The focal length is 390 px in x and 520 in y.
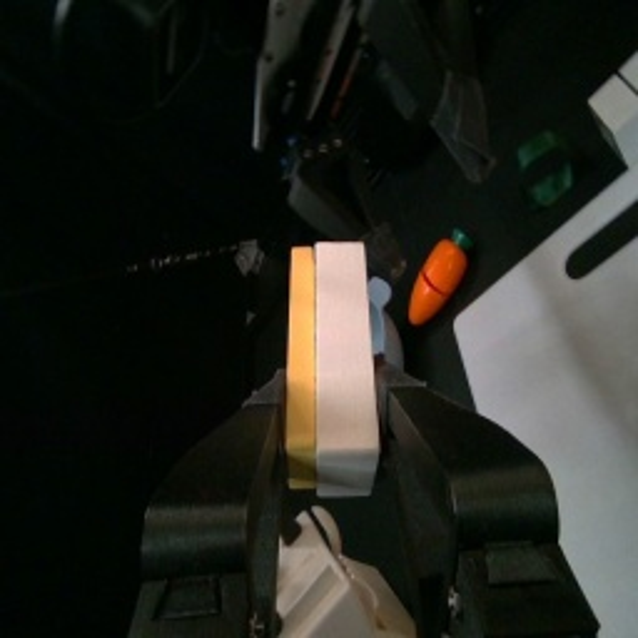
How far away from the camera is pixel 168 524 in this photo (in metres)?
0.070

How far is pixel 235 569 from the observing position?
7.0 cm

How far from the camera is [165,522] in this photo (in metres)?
0.070

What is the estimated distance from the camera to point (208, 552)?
6.9 cm

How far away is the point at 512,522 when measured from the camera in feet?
0.234

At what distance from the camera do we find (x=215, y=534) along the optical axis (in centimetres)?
7.0

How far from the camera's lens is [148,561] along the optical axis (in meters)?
0.069

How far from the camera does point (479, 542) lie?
7.1cm
